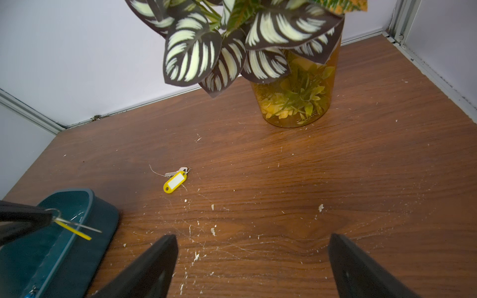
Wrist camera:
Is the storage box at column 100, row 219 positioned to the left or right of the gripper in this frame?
Left.
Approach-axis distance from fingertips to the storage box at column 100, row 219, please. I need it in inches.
5.3 in ahead.
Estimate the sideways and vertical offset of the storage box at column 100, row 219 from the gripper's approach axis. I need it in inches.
Shift 9.8 in to the left and 5.1 in down.
